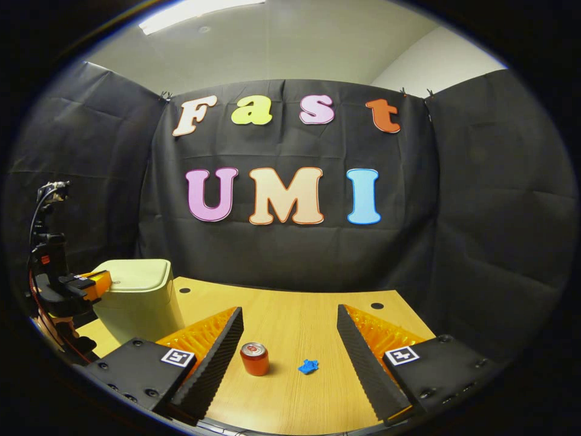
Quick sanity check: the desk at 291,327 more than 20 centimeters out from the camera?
Yes.

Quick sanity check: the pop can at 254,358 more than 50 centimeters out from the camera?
No.

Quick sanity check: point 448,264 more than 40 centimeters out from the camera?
Yes.

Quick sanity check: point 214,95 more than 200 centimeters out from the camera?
No.

